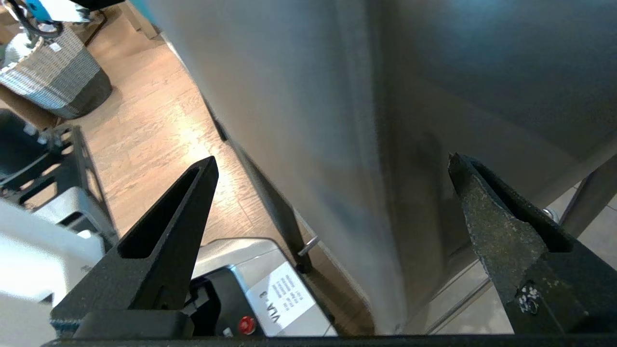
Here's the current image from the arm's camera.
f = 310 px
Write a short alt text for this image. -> Tilted view past two black gripper fingers toward a large grey metallic panel above a wood-look floor.
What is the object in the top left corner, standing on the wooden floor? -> It is a woven basket with a lighter upper part and a darker base.
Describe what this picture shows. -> Two black gripper fingers frame a large smooth grey metallic surface, with a wood-look floor, a woven basket and a white device with a red button and a label also in view.
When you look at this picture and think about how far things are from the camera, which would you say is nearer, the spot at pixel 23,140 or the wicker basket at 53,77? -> the spot at pixel 23,140
